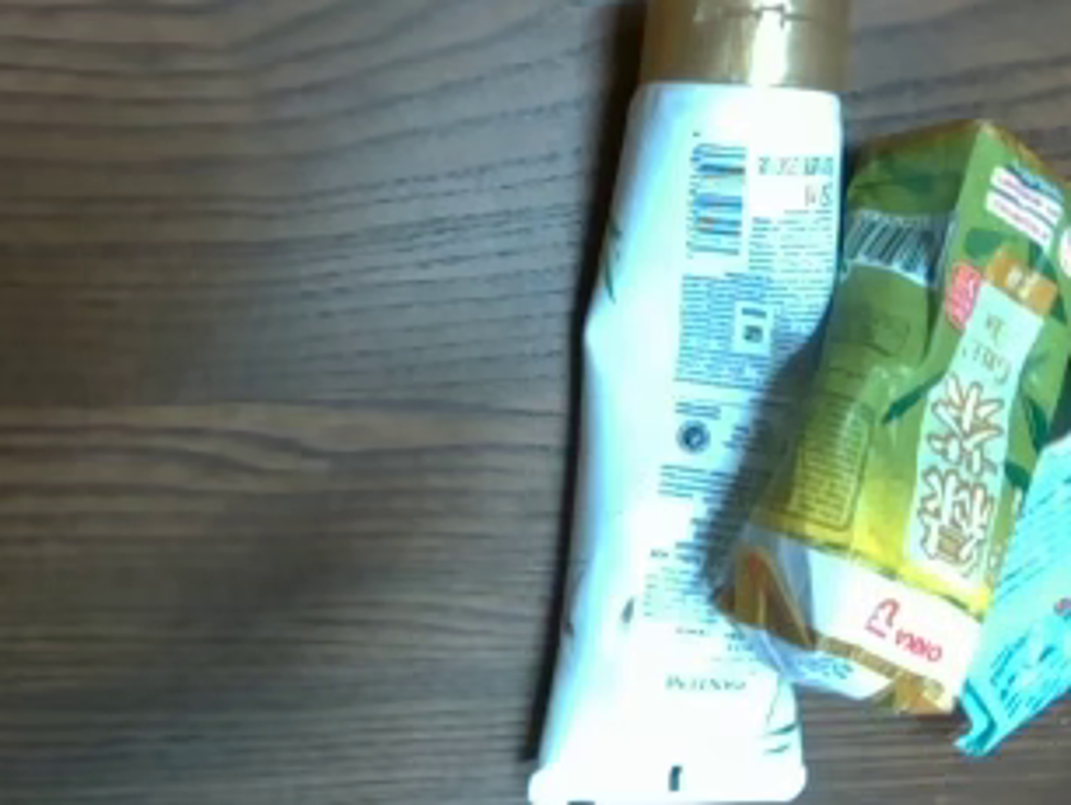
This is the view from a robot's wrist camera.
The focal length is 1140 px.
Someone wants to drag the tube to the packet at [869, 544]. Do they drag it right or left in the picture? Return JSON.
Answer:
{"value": "right"}
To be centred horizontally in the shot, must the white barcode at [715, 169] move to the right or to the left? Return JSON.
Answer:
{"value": "left"}
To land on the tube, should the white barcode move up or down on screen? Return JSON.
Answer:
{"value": "down"}
